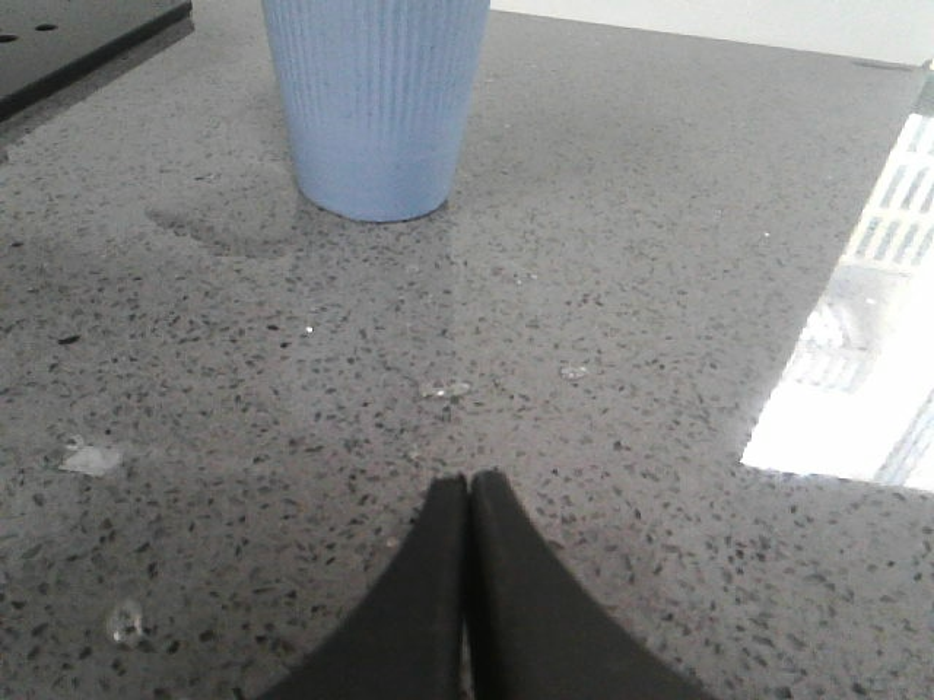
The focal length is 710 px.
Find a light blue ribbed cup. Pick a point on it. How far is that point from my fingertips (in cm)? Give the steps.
Where the fingertips would meet: pixel (476, 528), depth ≈ 11.7 cm
Light blue ribbed cup: pixel (374, 73), depth ≈ 21.1 cm
Forward = object depth − fingertip depth = 21.1 − 11.7 = 9.4 cm
Right of the fingertips ≈ -3.0 cm
Down from the fingertips ≈ -10.9 cm
Total distance = √(forward² + right² + down²) = √(9.4² + (-3.0)² + (-10.9)²) = 14.7 cm
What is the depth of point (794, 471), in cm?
18.1
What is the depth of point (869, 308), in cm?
24.6
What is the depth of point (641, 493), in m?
0.169
